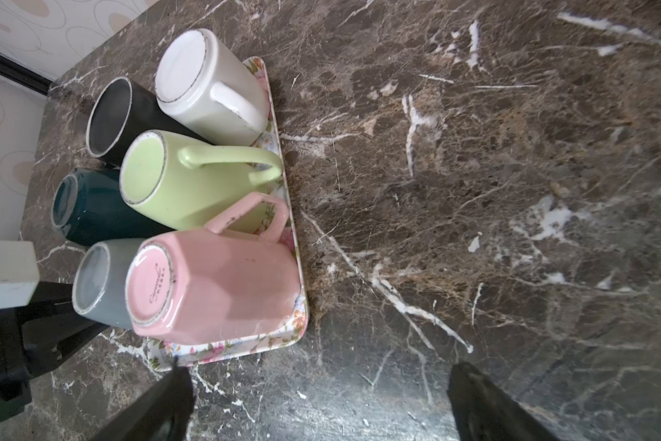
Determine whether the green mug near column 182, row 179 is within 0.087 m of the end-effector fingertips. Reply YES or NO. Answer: NO
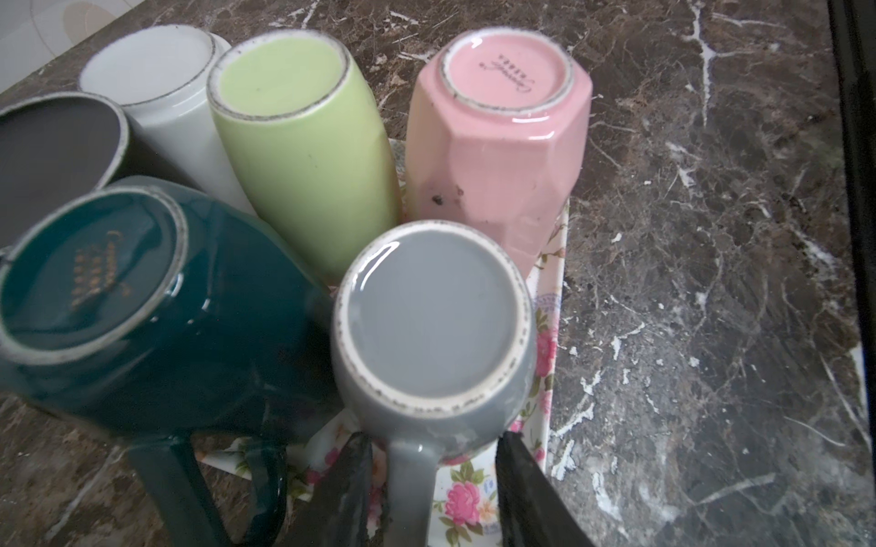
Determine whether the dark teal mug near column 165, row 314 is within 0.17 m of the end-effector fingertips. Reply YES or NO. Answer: YES
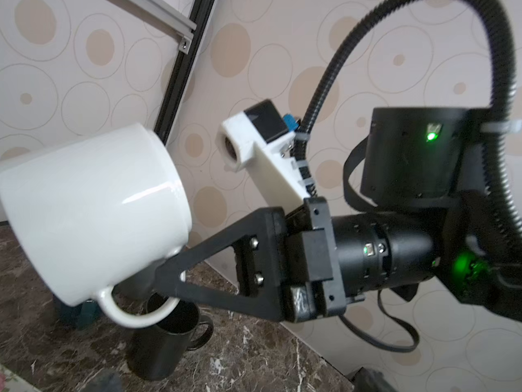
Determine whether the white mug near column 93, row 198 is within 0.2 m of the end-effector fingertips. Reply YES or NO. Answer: YES
